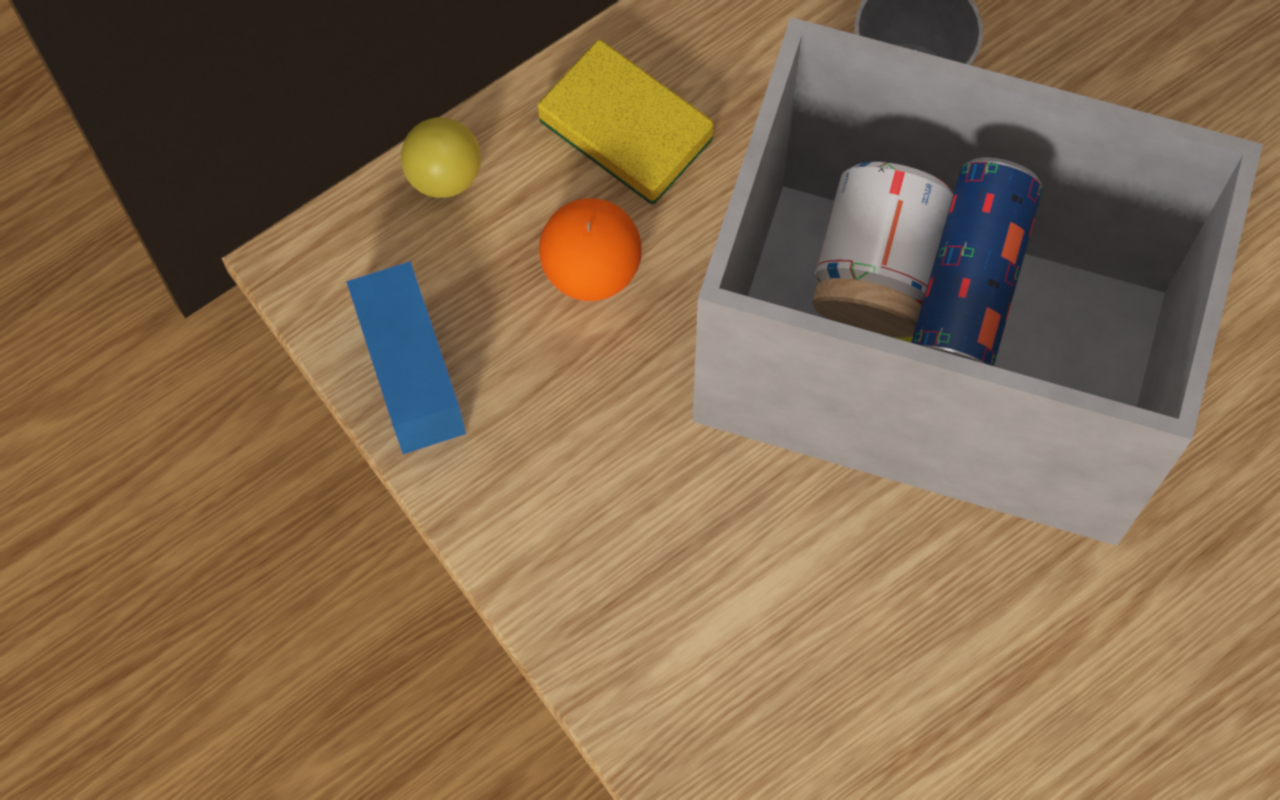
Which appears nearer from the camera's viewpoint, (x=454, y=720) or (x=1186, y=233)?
(x=1186, y=233)

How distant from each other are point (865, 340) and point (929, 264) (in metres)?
0.107

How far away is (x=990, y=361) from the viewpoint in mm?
1323

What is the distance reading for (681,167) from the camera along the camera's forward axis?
1.546 meters

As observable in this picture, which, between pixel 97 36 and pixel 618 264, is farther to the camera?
pixel 97 36

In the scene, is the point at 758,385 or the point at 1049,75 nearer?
the point at 758,385

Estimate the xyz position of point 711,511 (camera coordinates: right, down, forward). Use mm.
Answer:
(49, 76, 1471)

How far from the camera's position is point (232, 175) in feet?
6.831

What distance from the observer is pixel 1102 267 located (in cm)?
151.4

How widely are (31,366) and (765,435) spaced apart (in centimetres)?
105.4

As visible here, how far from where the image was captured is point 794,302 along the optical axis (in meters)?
1.520

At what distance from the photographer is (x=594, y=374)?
150.6 centimetres

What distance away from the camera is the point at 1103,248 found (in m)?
1.487

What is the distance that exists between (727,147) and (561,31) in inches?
29.67

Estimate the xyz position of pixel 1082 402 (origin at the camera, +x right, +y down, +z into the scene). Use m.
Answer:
(0.259, 0.001, 1.262)

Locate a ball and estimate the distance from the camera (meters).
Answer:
[440,157], 1.505 meters

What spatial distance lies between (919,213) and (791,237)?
0.643 feet

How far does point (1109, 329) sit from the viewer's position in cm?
151.1

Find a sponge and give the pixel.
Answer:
(625, 121)
